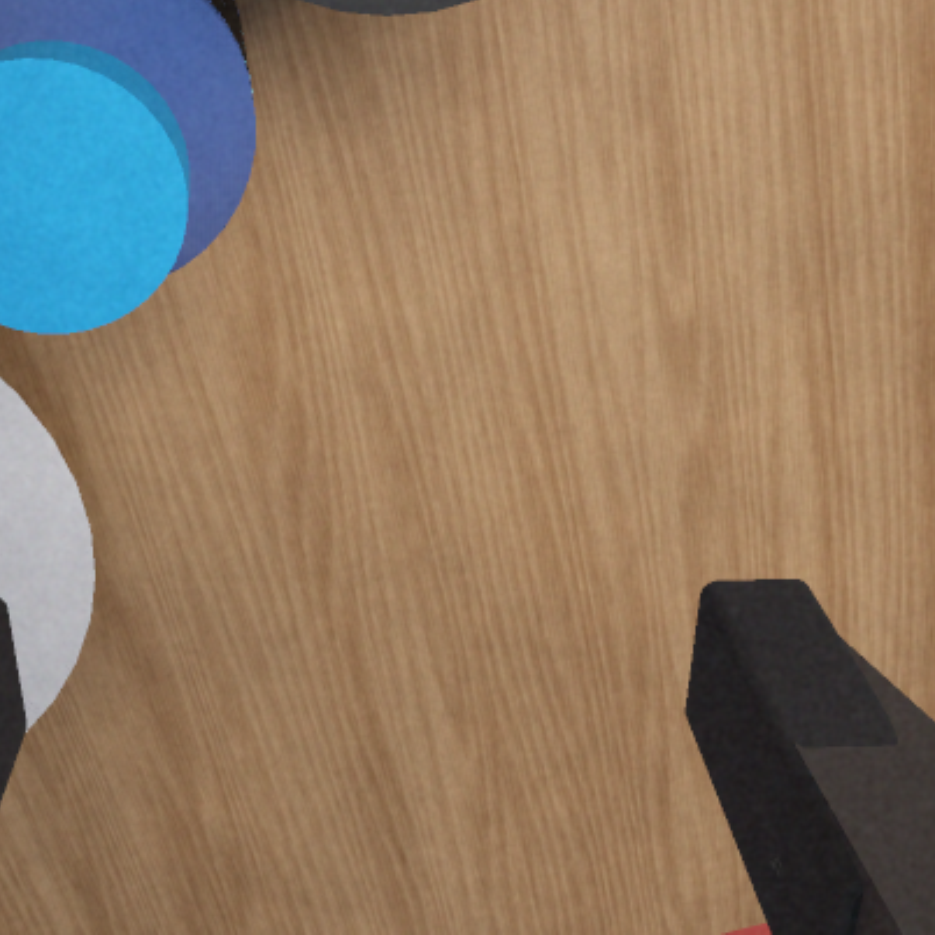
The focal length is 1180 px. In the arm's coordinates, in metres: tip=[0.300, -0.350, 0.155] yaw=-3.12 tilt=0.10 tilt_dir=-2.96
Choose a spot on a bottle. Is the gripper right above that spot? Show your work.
Bottle: at (73, 131)
Spot straight below the gripper: (268, 166)
Error right in the picture ≈ -0.024 m
Error up in the picture ≈ 0.035 m
Picture right, in the arm's axes = (cos(yaw), sin(yaw)) = (cos(-3.12), sin(-3.12)) = (-1.000, -0.022)
Picture up, in the arm's axes = (-sin(yaw), cos(yaw)) = (0.022, -1.000)
Move = error right · picture right + error up · picture up = -0.024 · (-1.000, -0.022) + 0.035 · (0.022, -1.000) = (0.025, -0.034) m
New position = tip + move = (0.300, -0.350) + (0.025, -0.034) = (0.325, -0.384) m
Length of the move = √(0.025² + (-0.034)²) = 0.042 m
Lined up (within 0.02 m)? 0.042 ≥ 0.02, so no
